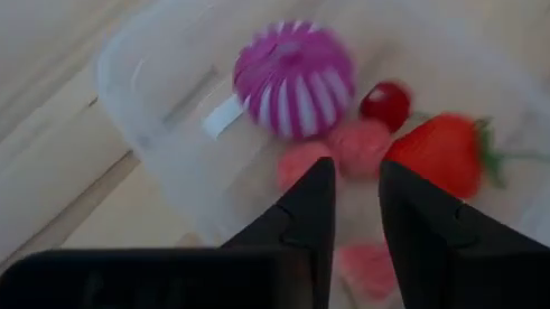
Input: Which is closer to where the photo was taken from, the strawberry or the cherry?
Output: the strawberry
Input: the cherry how wide
In meters, please.
Output: 0.022 m
Input: Edge to edge, how wide is the purple striped ball, in meters?
Output: 0.052 m
